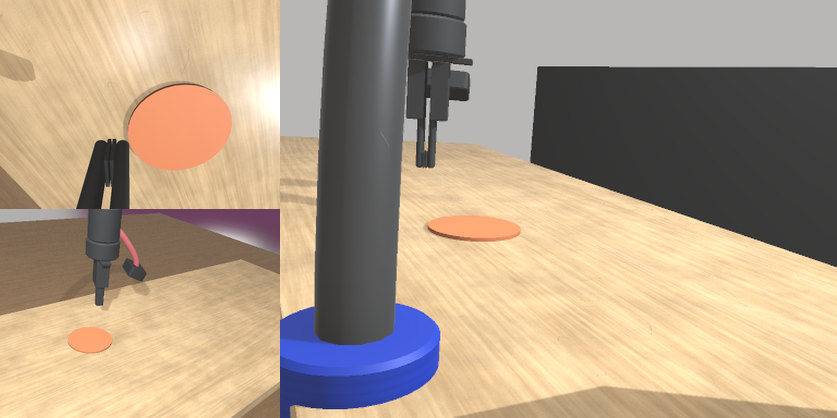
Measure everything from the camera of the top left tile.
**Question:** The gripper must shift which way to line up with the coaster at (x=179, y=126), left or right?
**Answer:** Right.

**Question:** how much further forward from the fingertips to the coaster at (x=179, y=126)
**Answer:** About 5.7 centimeters.

